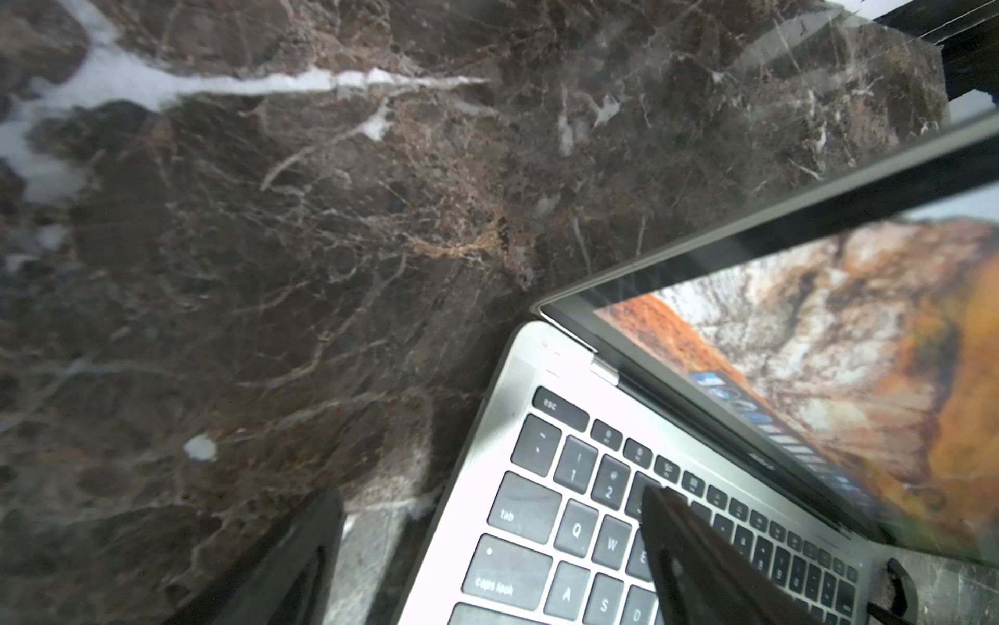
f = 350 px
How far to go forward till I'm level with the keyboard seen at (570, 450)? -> Projected onto the approach axis, the distance from the fingertips to the keyboard seen at (570, 450) comes to 2.8 centimetres.
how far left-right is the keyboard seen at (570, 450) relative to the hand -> The horizontal offset in the image from the tool tip to the keyboard seen at (570, 450) is 2.9 centimetres right.
